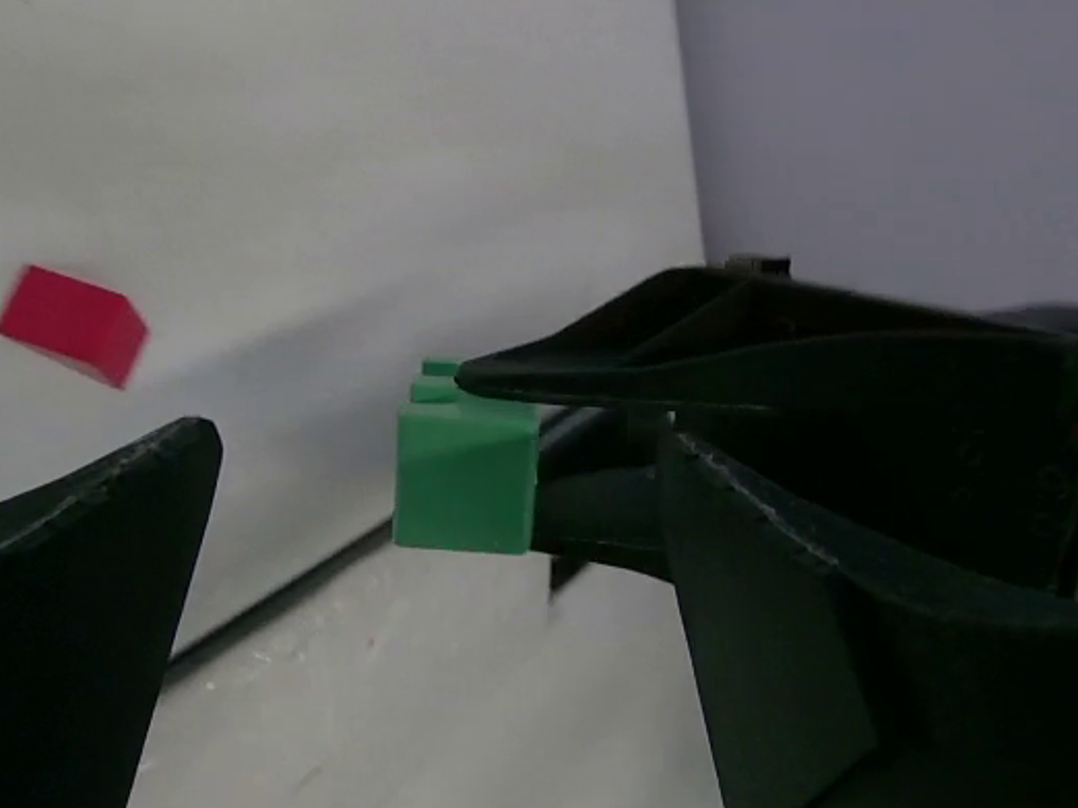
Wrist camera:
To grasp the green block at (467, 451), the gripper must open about 29 mm.
